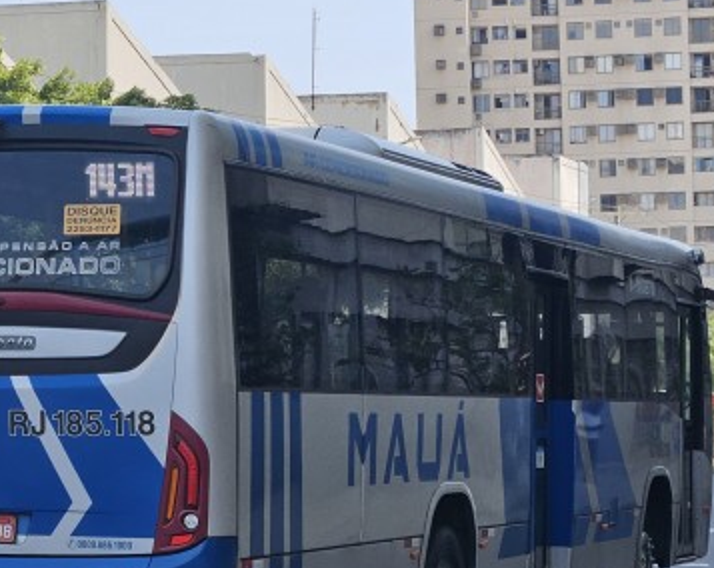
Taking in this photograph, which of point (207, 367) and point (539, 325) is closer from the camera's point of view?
point (207, 367)

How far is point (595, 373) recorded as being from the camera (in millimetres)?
16942

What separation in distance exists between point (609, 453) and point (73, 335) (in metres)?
7.30

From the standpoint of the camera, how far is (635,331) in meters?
18.2

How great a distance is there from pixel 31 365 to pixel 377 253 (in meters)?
2.69

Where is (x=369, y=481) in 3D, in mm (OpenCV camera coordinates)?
(69, 1114, 12395)

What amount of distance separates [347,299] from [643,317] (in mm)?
6594

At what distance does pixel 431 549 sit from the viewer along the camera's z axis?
1337 cm

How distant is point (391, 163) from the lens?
13472 millimetres

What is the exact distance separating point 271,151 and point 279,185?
186 millimetres

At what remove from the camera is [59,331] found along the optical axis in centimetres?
1077

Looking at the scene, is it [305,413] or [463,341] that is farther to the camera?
[463,341]

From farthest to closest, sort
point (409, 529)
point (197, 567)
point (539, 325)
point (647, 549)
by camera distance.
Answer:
point (647, 549) → point (539, 325) → point (409, 529) → point (197, 567)

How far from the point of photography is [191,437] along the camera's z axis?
34.7 ft

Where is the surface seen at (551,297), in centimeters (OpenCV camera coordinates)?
(140, 10, 1595)

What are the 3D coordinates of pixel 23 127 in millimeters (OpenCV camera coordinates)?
(-1681, -792, 11009)

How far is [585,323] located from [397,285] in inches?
160

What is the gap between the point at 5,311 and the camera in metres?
10.8

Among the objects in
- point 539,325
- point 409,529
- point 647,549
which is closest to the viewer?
point 409,529

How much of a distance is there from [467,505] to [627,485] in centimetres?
398

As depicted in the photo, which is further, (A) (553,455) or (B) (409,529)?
(A) (553,455)

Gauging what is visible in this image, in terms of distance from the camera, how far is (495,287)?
14743 mm

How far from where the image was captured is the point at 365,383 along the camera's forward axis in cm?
1244
